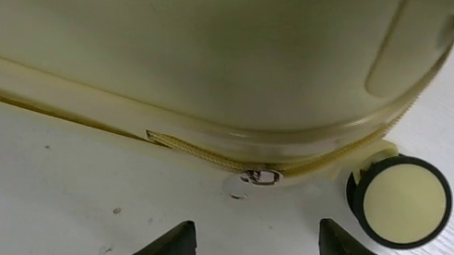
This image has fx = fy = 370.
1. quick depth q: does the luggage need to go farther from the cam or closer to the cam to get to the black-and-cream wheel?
farther
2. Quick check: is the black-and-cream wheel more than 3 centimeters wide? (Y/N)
Y
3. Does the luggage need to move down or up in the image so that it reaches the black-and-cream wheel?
down
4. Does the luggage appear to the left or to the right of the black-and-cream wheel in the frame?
left
